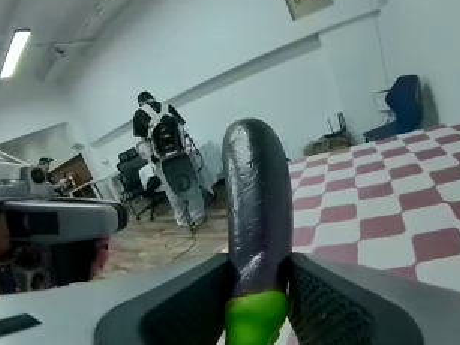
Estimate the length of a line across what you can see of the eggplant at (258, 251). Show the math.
Real size ≈ 2.7 cm
Endpoints: (230, 252), (290, 251)
Size in the image = √((290 - 230)² + (252 - 251)²) = 60 px
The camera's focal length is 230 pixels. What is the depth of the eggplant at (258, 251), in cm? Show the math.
Depth = focal length · real size / size in the image = 230 · 2.7 / 60 = 10.3 cm
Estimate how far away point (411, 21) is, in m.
1.433
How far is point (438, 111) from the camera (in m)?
1.501
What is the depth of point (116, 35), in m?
2.973
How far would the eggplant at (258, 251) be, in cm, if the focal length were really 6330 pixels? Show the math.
Depth = focal length · real size / size in the image = 6330 · 2.7 / 60 = 284.9 cm
